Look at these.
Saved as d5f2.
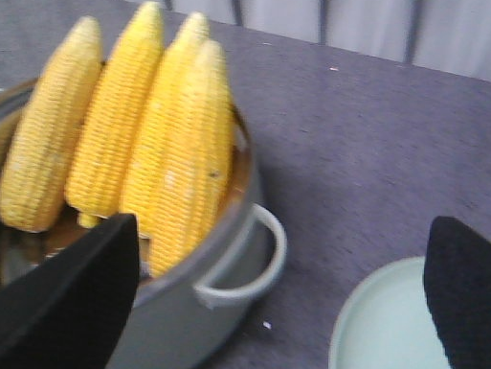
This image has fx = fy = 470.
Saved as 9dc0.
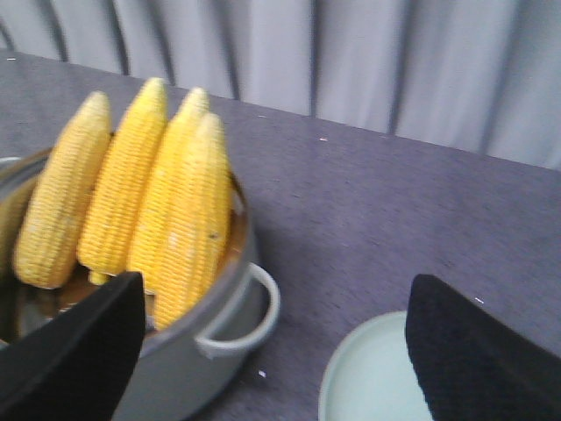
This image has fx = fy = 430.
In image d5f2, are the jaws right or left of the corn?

Right.

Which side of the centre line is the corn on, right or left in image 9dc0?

Left.

